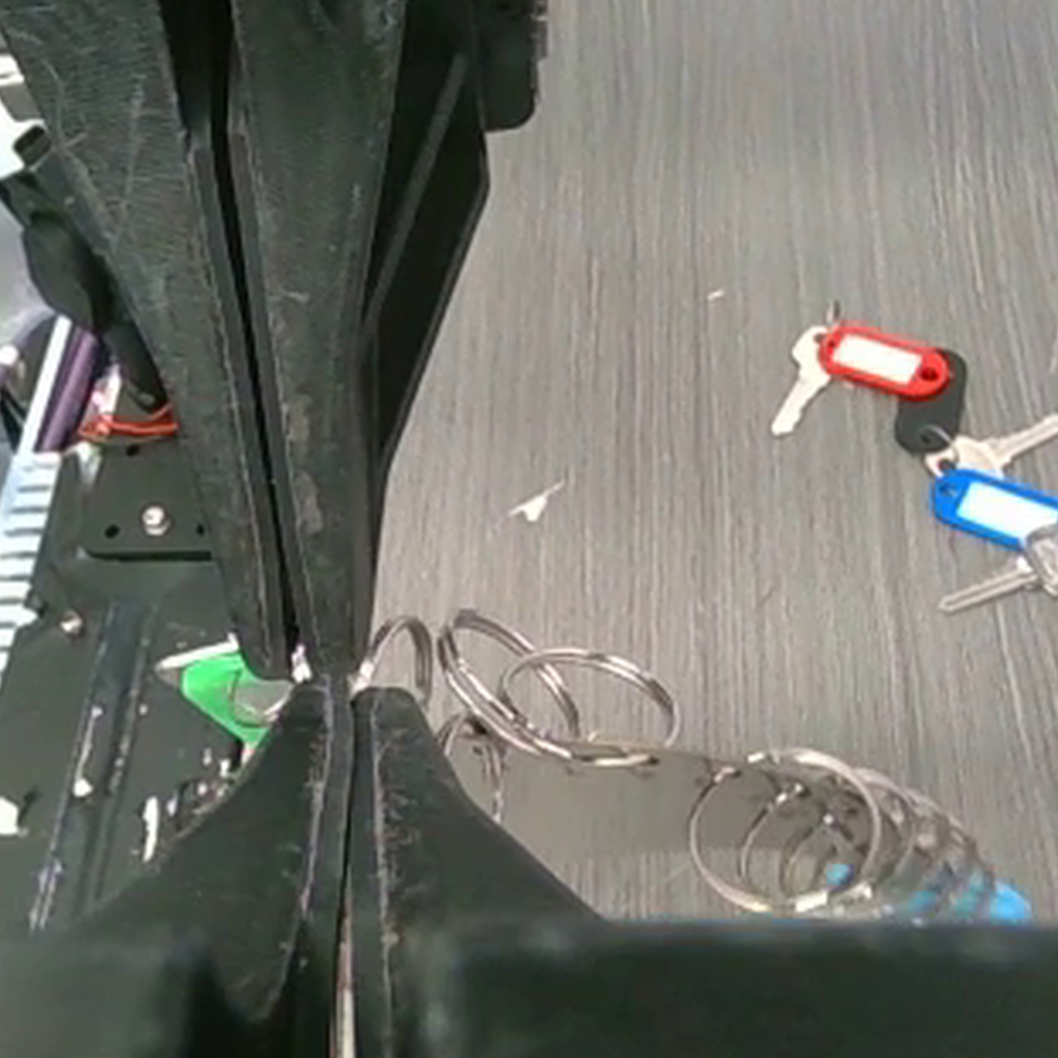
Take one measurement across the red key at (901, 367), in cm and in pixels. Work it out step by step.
Physical size ~ 4.8 cm
Edges: (821, 341), (947, 383)
Size in the image = sqrt((947 - 821)**2 + (383 - 341)**2) = 133 px
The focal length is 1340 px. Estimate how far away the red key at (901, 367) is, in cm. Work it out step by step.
Distance = focal length * physical size / size in the image = 1340 * 4.8 / 133 = 48.4 cm
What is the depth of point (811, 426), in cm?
50.0
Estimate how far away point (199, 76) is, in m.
0.137
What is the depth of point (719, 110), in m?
0.599
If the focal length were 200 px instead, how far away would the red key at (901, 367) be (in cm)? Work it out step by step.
Distance = focal length * physical size / size in the image = 200 * 4.8 / 133 = 7.2 cm
